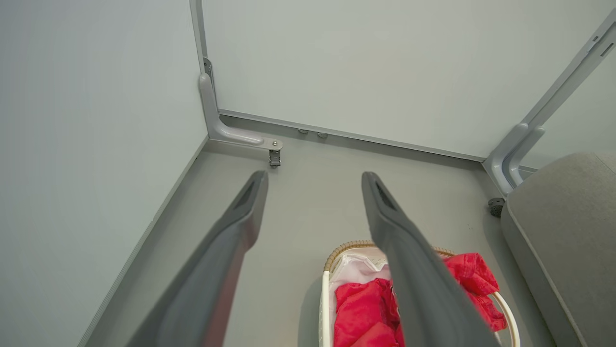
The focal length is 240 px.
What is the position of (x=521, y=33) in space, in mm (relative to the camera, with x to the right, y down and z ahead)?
(510, -317, 539)

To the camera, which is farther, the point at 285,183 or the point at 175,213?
the point at 285,183

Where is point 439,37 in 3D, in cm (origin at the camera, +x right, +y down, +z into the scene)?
(31.7, -31.0, 56.2)

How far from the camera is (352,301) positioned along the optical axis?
0.401 metres

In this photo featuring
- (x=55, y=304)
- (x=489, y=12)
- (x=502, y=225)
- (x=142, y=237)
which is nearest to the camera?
(x=55, y=304)

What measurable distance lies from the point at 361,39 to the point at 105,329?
2.603 ft

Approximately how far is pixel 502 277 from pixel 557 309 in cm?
13.8

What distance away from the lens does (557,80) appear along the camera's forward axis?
24.05 inches

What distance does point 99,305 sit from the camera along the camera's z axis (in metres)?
0.341

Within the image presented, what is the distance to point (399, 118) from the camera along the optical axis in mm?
723

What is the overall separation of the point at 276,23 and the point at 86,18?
1.328 ft

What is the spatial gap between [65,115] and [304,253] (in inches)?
18.64

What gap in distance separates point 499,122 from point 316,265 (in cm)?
69.5

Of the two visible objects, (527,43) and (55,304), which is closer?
(55,304)

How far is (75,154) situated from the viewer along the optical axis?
264mm

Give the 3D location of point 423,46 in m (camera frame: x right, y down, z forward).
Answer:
(0.284, -0.296, 0.580)

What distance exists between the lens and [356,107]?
707 millimetres

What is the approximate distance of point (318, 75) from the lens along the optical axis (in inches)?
25.45

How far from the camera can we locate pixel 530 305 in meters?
0.540

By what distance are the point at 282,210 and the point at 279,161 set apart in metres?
0.145

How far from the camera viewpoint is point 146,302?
16.85 inches

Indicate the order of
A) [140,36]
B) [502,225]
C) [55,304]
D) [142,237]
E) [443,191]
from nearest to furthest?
1. [55,304]
2. [140,36]
3. [142,237]
4. [502,225]
5. [443,191]

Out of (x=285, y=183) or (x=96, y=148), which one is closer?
(x=96, y=148)
